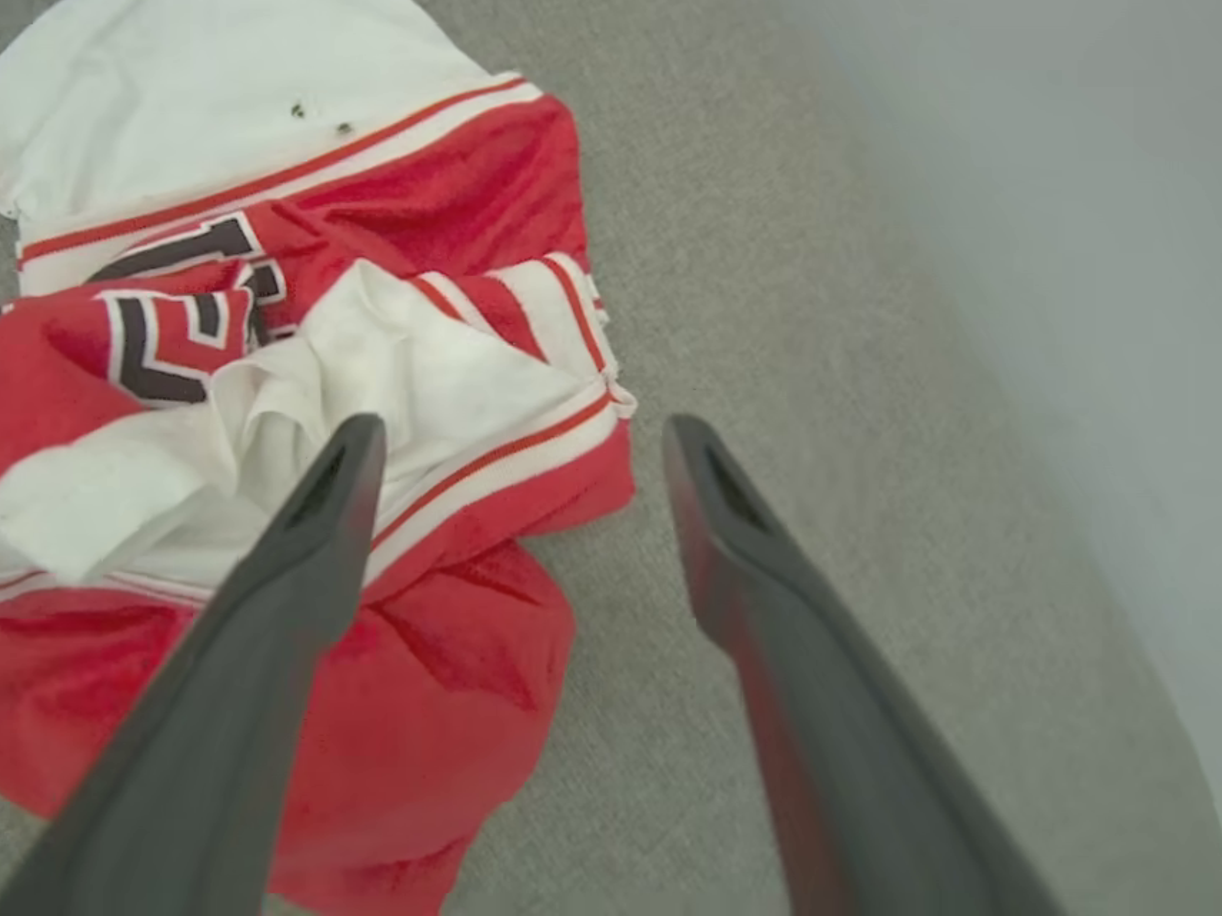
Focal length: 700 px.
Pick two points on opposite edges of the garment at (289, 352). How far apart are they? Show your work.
True size ≈ 24.3 cm
Endpoints: (25, 807), (463, 56)
Size in the image = sqrt((463 - 25)^2 + (807 - 56)^2) = 869 px
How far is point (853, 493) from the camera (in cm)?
26.9
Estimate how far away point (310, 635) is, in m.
0.08
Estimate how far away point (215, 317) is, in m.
0.15
